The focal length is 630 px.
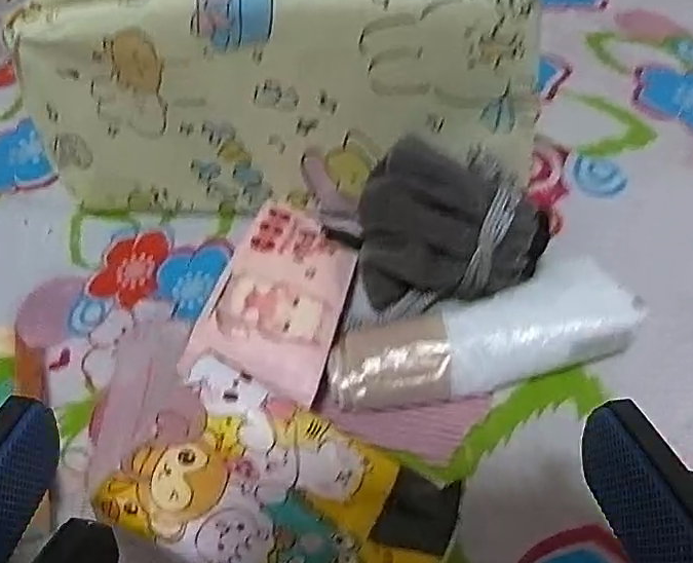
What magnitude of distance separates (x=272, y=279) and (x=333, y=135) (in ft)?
0.18

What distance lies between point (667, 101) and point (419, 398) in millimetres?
222

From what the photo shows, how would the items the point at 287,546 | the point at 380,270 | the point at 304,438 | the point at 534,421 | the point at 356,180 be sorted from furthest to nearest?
the point at 356,180 → the point at 380,270 → the point at 534,421 → the point at 304,438 → the point at 287,546

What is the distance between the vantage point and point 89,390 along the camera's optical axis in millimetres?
201

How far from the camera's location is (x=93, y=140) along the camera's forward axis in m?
0.23

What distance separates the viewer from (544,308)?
0.607 ft

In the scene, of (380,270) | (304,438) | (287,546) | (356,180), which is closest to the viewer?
(287,546)

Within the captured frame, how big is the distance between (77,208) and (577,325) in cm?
21.7

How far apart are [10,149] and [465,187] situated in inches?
10.62

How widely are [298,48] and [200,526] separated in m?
0.14

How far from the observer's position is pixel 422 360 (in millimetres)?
183

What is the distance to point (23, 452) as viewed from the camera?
3.69 inches

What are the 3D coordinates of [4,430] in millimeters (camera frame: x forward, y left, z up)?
(93, 56, -26)

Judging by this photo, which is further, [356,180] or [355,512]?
[356,180]

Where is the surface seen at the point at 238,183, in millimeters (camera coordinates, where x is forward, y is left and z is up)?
(238, 41, 37)

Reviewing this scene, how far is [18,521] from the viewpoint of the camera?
0.09 meters

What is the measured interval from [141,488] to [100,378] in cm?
9.2

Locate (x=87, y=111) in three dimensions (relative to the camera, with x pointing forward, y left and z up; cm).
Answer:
(21.9, 9.8, 6.3)

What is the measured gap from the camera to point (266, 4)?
181 mm

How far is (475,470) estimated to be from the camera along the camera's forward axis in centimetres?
17.0

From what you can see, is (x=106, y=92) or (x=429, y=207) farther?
(x=106, y=92)

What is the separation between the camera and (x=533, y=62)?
0.19 metres

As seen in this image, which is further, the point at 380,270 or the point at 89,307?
the point at 89,307
